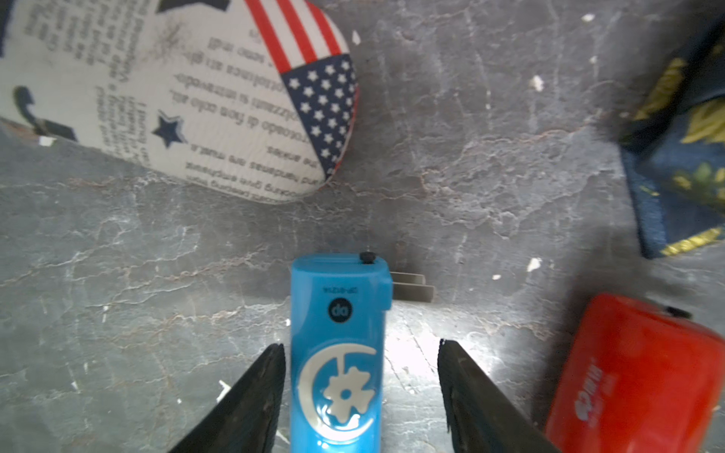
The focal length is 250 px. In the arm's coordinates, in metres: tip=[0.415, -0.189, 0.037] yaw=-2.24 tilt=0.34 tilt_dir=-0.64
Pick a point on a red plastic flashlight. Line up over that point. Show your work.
Red plastic flashlight: at (635, 373)
Where the gripper would land: (362, 359)
Offset right in the image ≈ 0.089 m
Offset up in the image ≈ 0.004 m
Image right, in the arm's axes = (cos(yaw), sin(yaw)) = (cos(-2.24), sin(-2.24)) = (-0.620, -0.784)
Image up, in the arm's axes = (-sin(yaw), cos(yaw)) = (0.784, -0.620)
Move = offset right × image right + offset up × image up = 0.089 × (-0.620, -0.784) + 0.004 × (0.784, -0.620) = (-0.052, -0.072) m
New position = tip + move = (0.415, -0.189) + (-0.052, -0.072) = (0.363, -0.261) m
Length of the move = √((-0.052)² + (-0.072)²) = 0.089 m
Lined up to begin with (within 0.02 m)? 0.089 ≥ 0.02, so no
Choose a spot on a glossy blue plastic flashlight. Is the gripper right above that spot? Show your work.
Glossy blue plastic flashlight: at (339, 313)
Where the gripper would land: (362, 359)
Offset right in the image ≈ -0.007 m
Offset up in the image ≈ 0.024 m
Image right, in the arm's axes = (cos(yaw), sin(yaw)) = (cos(-2.24), sin(-2.24)) = (-0.620, -0.784)
Image up, in the arm's axes = (-sin(yaw), cos(yaw)) = (0.784, -0.620)
Move = offset right × image right + offset up × image up = -0.007 × (-0.620, -0.784) + 0.024 × (0.784, -0.620) = (0.023, -0.009) m
New position = tip + move = (0.415, -0.189) + (0.023, -0.009) = (0.438, -0.198) m
Length of the move = √(0.023² + (-0.009)²) = 0.025 m
Lined up (within 0.02 m)? 0.025 ≥ 0.02, so no
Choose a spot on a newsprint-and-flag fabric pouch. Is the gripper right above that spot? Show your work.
Newsprint-and-flag fabric pouch: at (196, 98)
Where the gripper would land: (362, 359)
Offset right in the image ≈ -0.042 m
Offset up in the image ≈ 0.083 m
Image right, in the arm's axes = (cos(yaw), sin(yaw)) = (cos(-2.24), sin(-2.24)) = (-0.620, -0.784)
Image up, in the arm's axes = (-sin(yaw), cos(yaw)) = (0.784, -0.620)
Move = offset right × image right + offset up × image up = -0.042 × (-0.620, -0.784) + 0.083 × (0.784, -0.620) = (0.091, -0.019) m
New position = tip + move = (0.415, -0.189) + (0.091, -0.019) = (0.506, -0.208) m
Length of the move = √(0.091² + (-0.019)²) = 0.093 m
Lined up (within 0.02 m)? 0.093 ≥ 0.02, so no
